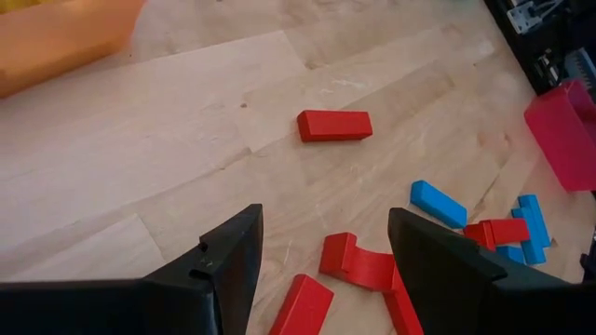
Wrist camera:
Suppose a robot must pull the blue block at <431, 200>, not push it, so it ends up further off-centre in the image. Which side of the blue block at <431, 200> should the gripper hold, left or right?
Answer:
Right.
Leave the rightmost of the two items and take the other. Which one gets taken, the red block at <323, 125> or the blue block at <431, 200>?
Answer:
The red block.
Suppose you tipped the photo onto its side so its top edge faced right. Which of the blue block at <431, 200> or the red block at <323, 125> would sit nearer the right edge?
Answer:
The red block.
